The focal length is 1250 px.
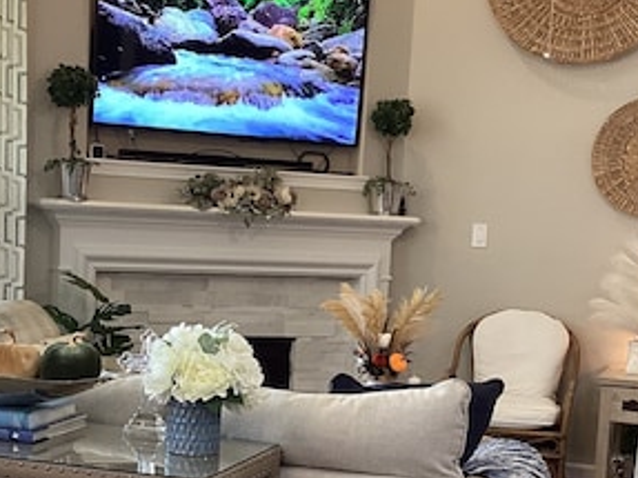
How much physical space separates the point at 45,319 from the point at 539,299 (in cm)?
270

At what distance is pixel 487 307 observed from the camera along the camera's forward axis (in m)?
6.78

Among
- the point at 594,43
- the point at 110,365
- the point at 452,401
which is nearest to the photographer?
the point at 452,401

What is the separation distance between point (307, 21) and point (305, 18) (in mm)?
16

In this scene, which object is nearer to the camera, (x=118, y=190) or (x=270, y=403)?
(x=270, y=403)

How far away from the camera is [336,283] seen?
674cm

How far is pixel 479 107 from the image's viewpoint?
22.3ft

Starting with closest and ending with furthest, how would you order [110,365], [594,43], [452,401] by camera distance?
[452,401] → [110,365] → [594,43]

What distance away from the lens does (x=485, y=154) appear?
22.3 ft

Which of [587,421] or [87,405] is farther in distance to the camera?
[587,421]

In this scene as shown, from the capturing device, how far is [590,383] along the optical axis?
6617 millimetres

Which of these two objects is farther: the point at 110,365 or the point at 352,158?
the point at 352,158

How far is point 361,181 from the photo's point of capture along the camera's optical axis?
678 centimetres

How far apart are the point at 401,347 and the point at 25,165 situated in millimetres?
1906

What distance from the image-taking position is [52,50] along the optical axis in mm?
6020

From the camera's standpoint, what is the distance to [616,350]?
257 inches

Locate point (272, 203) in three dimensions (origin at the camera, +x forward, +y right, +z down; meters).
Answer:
(6.34, -0.23, -0.18)

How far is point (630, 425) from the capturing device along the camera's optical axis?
20.0 ft

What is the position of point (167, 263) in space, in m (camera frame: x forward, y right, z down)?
(6.23, -0.75, 0.12)

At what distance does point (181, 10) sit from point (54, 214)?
1.24 m

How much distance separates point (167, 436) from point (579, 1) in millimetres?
4487

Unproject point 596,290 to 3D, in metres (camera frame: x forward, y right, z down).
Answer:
(6.60, 1.46, 0.27)

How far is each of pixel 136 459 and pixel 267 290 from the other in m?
3.85
